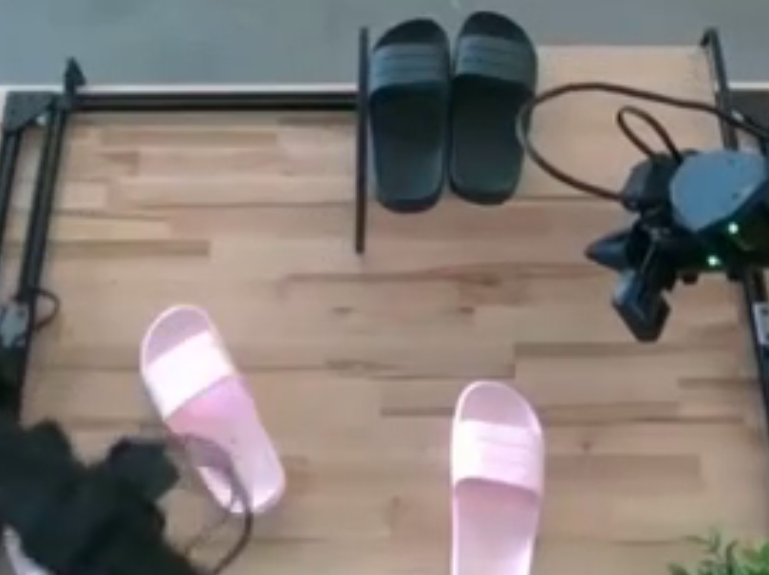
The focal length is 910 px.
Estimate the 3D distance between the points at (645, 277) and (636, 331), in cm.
4.6
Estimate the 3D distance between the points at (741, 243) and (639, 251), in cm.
11.5
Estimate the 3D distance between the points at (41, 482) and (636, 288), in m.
0.465
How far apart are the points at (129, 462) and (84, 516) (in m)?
0.169
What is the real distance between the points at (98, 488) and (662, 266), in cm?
47.5
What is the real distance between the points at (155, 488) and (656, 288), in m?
0.449
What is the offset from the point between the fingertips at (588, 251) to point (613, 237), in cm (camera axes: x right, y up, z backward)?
1.7, 1.4, 2.6
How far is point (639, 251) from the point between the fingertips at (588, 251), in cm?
7.6
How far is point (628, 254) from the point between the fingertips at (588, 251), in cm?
7.9
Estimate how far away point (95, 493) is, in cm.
60.4
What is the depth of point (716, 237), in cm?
71.9
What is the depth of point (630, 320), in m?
0.734
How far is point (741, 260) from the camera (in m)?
0.715
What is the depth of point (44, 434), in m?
0.781
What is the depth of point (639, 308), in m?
0.722
